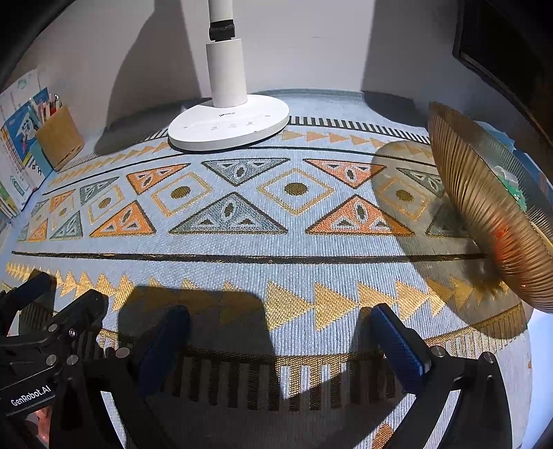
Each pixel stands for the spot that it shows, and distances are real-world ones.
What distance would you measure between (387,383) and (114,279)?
0.621 feet

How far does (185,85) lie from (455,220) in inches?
16.76

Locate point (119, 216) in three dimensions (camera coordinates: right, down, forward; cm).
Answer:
(-14.7, -2.5, 15.5)

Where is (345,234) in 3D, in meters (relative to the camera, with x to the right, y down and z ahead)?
(0.045, -0.007, 0.141)

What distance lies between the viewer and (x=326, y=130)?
0.745 feet

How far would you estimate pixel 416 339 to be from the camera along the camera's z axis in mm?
69

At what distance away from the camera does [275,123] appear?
0.669 ft

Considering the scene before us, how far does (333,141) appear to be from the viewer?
21.3 centimetres

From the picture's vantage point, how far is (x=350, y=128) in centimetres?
23.4

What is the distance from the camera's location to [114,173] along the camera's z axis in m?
0.198

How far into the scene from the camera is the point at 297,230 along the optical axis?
0.143 metres

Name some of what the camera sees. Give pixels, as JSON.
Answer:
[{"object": "ribbed amber glass bowl", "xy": [491, 221]}]

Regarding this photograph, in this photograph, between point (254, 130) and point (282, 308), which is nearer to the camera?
point (282, 308)

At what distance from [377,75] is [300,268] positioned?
1.141 ft

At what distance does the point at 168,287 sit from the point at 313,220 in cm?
10.8

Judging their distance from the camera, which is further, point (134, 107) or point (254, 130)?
point (134, 107)

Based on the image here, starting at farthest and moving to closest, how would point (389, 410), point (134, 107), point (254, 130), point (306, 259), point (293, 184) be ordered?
point (134, 107) → point (254, 130) → point (293, 184) → point (306, 259) → point (389, 410)

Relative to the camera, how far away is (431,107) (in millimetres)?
121
